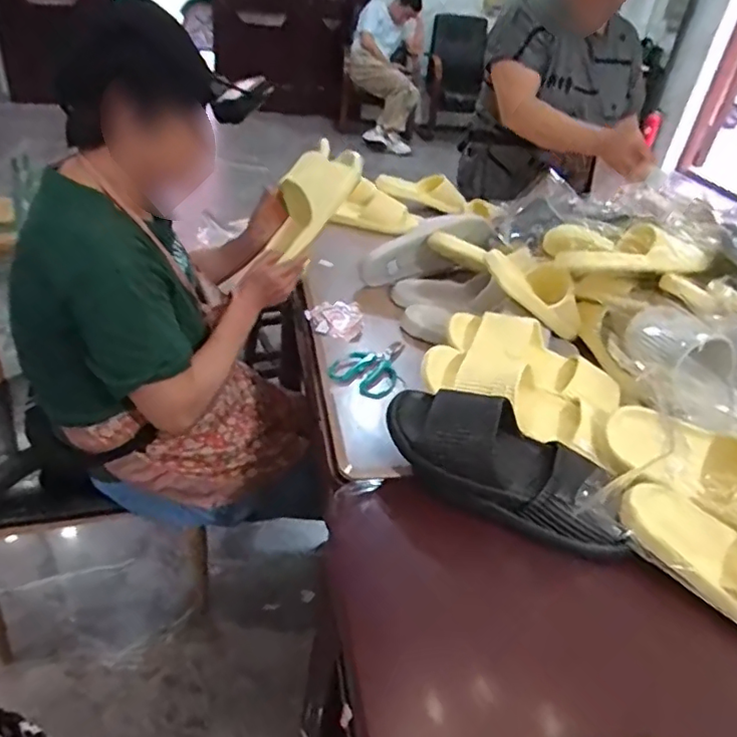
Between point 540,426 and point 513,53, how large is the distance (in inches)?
42.17

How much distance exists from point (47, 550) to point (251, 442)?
2.292ft

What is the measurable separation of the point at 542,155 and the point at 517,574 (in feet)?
4.06

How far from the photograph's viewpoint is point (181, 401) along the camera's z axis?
815 millimetres

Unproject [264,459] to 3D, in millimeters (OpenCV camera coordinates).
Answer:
(-197, 172, 1091)

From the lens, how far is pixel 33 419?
1.00 meters

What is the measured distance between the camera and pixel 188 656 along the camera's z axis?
1.31 metres

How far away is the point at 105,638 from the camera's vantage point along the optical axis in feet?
4.13

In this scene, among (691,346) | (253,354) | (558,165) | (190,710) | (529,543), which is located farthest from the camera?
(253,354)

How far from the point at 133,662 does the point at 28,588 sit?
11.76 inches

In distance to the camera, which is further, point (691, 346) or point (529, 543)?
point (691, 346)

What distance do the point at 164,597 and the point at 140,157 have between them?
100.8 centimetres

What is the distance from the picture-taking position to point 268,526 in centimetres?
149.5

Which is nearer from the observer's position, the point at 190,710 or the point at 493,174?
the point at 190,710

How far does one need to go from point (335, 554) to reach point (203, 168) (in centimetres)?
66.5

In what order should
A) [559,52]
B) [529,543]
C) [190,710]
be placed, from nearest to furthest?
[529,543] → [190,710] → [559,52]

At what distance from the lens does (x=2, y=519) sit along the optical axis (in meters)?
1.01

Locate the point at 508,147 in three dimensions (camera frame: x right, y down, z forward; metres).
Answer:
(0.380, -0.600, 1.564)

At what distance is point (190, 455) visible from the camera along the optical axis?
985 millimetres

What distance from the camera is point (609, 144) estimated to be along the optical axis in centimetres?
127.3

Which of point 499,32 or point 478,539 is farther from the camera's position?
point 499,32

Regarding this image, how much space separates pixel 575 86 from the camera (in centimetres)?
138.9

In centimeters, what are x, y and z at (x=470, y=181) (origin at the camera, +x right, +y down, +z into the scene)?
(29.3, -53.9, 165.9)
